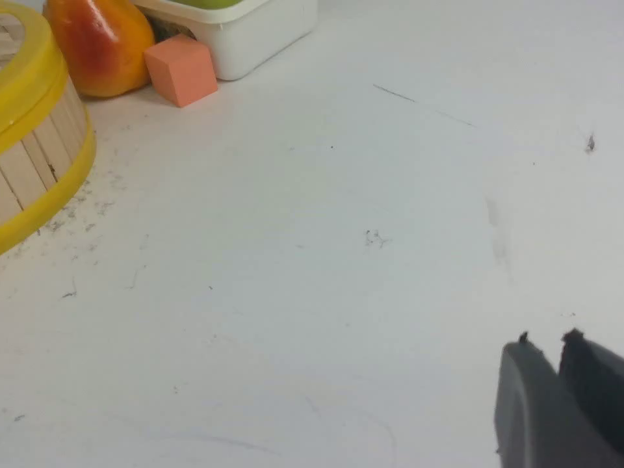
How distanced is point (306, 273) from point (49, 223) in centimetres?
16.9

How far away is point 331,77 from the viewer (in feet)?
1.482

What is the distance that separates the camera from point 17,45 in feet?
1.169

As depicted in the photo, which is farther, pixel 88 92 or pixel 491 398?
pixel 88 92

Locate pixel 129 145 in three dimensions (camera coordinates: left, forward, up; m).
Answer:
(0.128, 0.413, 0.062)

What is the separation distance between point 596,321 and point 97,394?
0.746 feet

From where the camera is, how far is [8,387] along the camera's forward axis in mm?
276

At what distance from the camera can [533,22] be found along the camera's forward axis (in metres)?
0.475

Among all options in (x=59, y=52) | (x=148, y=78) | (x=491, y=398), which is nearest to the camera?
(x=491, y=398)

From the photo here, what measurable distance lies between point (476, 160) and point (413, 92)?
90 millimetres

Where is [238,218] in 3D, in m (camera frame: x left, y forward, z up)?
(0.043, 0.344, 0.009)

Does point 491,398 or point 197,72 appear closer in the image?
point 491,398

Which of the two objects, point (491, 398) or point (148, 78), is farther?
point (148, 78)

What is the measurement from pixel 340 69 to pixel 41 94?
217mm

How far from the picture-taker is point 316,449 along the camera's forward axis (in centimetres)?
23.7

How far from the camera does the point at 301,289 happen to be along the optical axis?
11.77 inches

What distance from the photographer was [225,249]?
32.8 centimetres

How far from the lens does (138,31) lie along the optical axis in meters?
0.431

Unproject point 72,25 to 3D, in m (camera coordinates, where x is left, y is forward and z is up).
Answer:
(0.166, 0.411, 0.145)

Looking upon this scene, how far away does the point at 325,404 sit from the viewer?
0.251 meters

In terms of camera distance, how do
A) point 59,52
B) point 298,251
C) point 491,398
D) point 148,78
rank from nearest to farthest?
point 491,398 < point 298,251 < point 59,52 < point 148,78

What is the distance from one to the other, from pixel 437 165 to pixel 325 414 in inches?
6.95

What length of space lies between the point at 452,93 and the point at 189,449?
0.964 ft
